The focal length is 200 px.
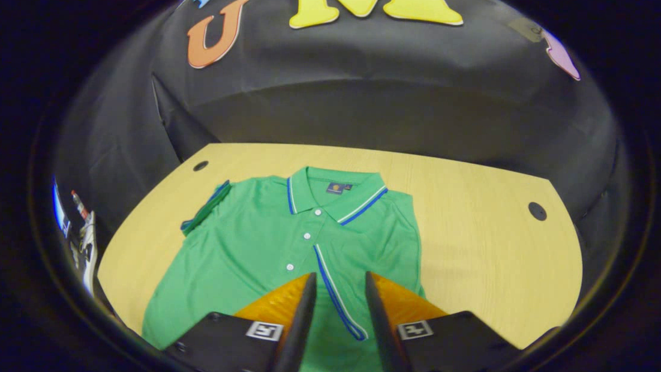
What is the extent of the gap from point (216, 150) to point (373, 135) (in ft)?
1.684

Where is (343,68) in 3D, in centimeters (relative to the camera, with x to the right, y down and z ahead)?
(2.3, -26.1, 30.9)

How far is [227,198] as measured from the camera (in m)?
0.338

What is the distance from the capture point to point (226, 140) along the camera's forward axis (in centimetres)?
57.9

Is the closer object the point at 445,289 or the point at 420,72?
the point at 445,289

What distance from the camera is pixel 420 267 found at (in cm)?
19.2

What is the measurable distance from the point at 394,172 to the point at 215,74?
1.857 ft

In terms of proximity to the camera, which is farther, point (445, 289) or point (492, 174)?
point (492, 174)

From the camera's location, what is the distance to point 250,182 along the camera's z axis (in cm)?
36.8

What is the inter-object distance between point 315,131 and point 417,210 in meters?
0.313

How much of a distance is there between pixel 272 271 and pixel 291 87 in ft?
1.321

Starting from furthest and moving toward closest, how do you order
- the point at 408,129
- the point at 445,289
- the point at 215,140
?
the point at 215,140
the point at 408,129
the point at 445,289

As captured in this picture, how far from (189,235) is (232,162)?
268 millimetres

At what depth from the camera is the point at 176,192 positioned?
1.298 feet

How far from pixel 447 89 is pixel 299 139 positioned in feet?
1.229

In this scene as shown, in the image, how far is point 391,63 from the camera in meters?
0.271

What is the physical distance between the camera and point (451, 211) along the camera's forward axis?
261 millimetres

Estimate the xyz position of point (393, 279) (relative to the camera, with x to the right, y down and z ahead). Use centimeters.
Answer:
(6.9, 11.8, 18.3)

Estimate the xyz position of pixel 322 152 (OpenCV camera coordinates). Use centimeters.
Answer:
(-1.9, -8.9, 44.9)

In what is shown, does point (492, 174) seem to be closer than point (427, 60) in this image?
No

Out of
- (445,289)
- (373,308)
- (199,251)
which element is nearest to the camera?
(373,308)

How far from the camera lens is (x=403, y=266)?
196mm

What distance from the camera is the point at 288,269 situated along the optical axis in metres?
0.212
